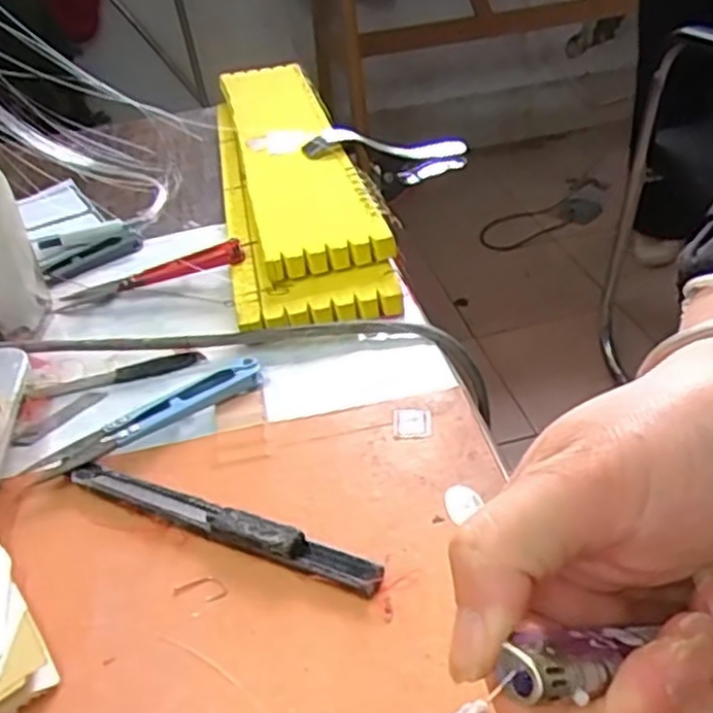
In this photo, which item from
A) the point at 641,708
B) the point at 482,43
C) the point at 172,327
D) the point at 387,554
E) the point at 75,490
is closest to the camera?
the point at 641,708

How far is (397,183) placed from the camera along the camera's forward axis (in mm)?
519

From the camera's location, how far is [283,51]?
211.1 centimetres

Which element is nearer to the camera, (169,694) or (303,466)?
(169,694)

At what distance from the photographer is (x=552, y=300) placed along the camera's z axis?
63.51 inches

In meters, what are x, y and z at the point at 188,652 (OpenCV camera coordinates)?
(-0.050, 0.088, 0.234)

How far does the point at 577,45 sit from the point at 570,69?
0.068 m

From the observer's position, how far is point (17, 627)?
236mm

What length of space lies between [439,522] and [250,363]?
0.391 feet

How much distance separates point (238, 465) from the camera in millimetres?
297

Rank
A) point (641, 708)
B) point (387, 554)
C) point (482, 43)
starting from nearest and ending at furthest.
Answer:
point (641, 708) < point (387, 554) < point (482, 43)

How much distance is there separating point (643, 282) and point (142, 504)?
1487 millimetres

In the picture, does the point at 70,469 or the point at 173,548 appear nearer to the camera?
the point at 173,548

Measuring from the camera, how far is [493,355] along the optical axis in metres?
1.372

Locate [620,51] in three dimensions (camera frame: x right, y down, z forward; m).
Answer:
(0.725, -0.838, 2.099)

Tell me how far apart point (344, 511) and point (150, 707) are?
0.283 ft

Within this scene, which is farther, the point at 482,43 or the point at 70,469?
the point at 482,43

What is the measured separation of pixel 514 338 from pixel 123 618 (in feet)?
4.038

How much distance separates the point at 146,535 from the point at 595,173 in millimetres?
1755

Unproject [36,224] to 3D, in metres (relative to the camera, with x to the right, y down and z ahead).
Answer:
(-0.203, -0.084, 0.492)

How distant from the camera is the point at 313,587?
0.246 metres

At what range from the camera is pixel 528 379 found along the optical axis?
136.6 cm

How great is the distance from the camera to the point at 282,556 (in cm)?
25.1
